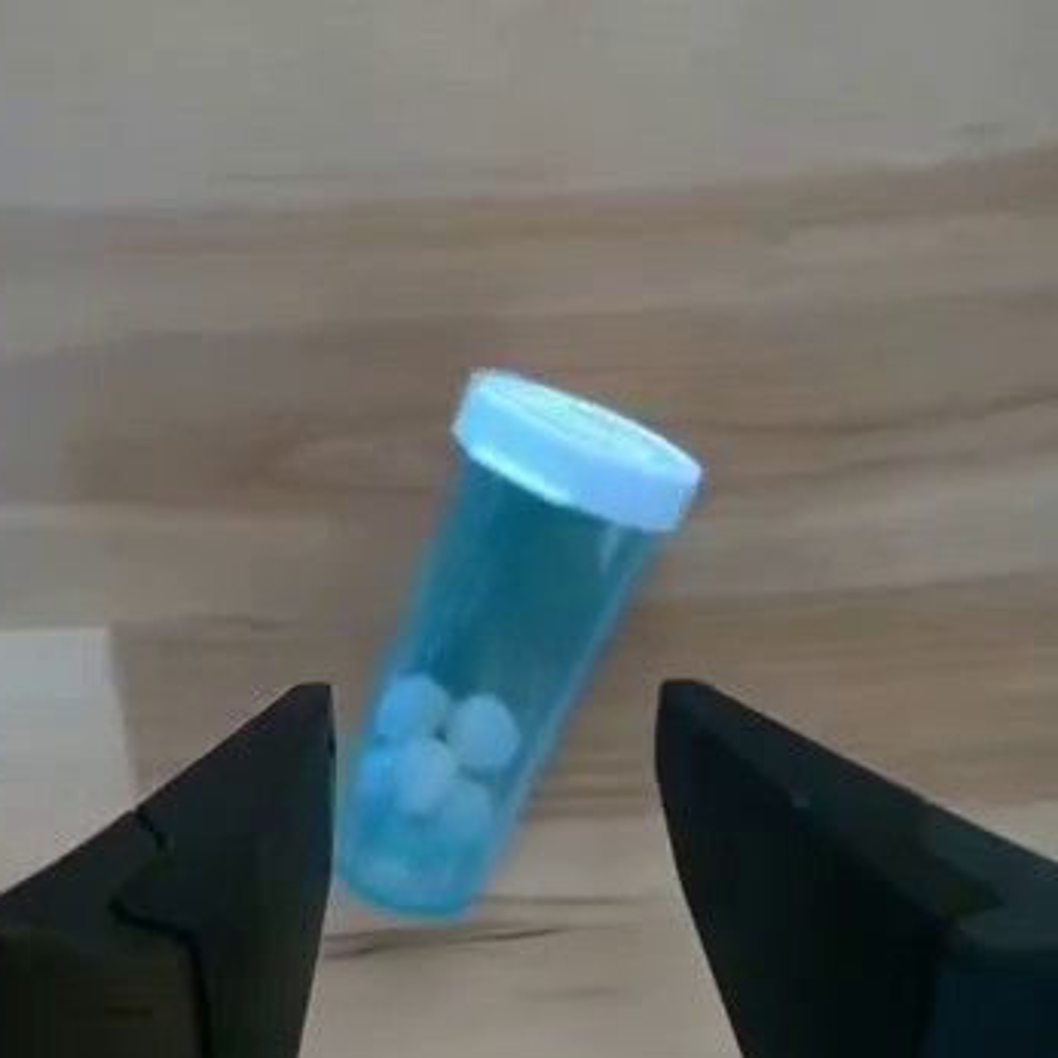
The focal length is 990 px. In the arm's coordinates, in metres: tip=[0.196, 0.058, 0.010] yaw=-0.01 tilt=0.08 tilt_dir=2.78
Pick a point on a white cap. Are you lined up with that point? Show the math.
White cap: pixel (542, 438)
Spot straight below the gripper: (513, 665)
Gap right in the image: about 0.002 m
Gap up in the image: about 0.031 m
Image right, in the arm's axes = (cos(yaw), sin(yaw)) = (cos(-0.01), sin(-0.01)) = (1.000, -0.010)
Image up, in the arm's axes = (-sin(yaw), cos(yaw)) = (0.010, 1.000)
Move = gap right * image right + gap up * image up = 0.002 * (1.000, -0.010) + 0.031 * (0.010, 1.000) = (0.002, 0.031) m
Goal = tip + move = (0.196, 0.058) + (0.002, 0.031) = (0.198, 0.089) m
Distance to move = sqrt(0.002^2 + 0.031^2) = 0.031 m
Lined up (within 0.02 m)? 0.031 >= 0.02, so no
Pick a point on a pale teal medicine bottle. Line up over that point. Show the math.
Pale teal medicine bottle: pixel (570, 490)
Spot straight below the gripper: (513, 665)
Gap right in the image: about 0.005 m
Gap up in the image: about 0.025 m
Image right, in the arm's axes = (cos(yaw), sin(yaw)) = (cos(-0.01), sin(-0.01)) = (1.000, -0.010)
Image up, in the arm's axes = (-sin(yaw), cos(yaw)) = (0.010, 1.000)
Move = gap right * image right + gap up * image up = 0.005 * (1.000, -0.010) + 0.025 * (0.010, 1.000) = (0.005, 0.025) m
Goal = tip + move = (0.196, 0.058) + (0.005, 0.025) = (0.201, 0.083) m
Distance to move = sqrt(0.005^2 + 0.025^2) = 0.025 m
Already lined up (within 0.02 m)? 0.025 >= 0.02, so no
